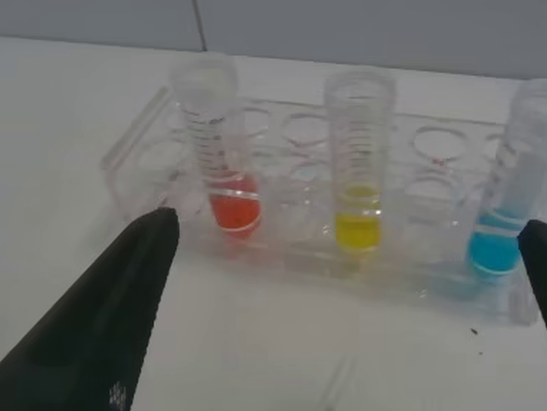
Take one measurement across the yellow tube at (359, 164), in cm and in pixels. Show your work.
True size ~ 2.8 cm
Edges: (331, 164), (386, 164)
Apparent size = 386 - 331 = 55 px
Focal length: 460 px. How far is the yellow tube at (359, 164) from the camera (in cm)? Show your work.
Distance from the camera = focal length * true size / apparent size = 460 * 2.8 / 55 = 23.4 cm
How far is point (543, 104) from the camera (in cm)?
18.2
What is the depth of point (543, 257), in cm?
11.0
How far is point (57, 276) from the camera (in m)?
0.31
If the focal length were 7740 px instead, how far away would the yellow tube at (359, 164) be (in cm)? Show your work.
Distance from the camera = focal length * true size / apparent size = 7740 * 2.8 / 55 = 394.0 cm
